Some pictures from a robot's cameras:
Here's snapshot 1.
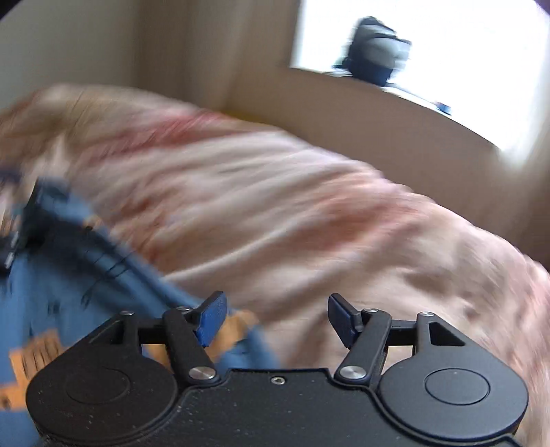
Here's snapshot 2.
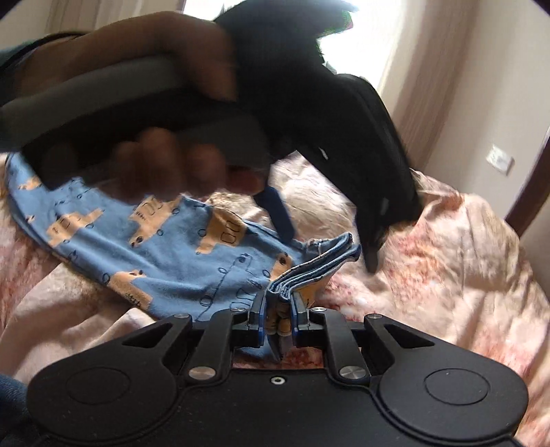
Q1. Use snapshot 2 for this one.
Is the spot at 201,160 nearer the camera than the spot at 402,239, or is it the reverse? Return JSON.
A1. {"value": "spot at 201,160"}

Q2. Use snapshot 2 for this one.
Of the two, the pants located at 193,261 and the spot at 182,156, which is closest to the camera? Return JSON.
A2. {"value": "spot at 182,156"}

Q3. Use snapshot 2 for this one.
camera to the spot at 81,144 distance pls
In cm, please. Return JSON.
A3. {"value_cm": 8.3}

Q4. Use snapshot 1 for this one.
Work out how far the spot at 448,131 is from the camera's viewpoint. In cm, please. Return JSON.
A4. {"value_cm": 106.5}

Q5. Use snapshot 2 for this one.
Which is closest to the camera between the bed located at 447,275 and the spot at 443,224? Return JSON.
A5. {"value": "bed located at 447,275"}

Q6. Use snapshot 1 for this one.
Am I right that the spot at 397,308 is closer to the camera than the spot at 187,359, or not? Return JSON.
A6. {"value": false}

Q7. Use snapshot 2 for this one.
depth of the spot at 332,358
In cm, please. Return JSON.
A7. {"value_cm": 6.3}

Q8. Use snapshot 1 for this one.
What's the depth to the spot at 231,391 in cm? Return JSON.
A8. {"value_cm": 5.0}

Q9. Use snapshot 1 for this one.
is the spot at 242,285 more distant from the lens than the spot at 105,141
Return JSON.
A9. {"value": false}

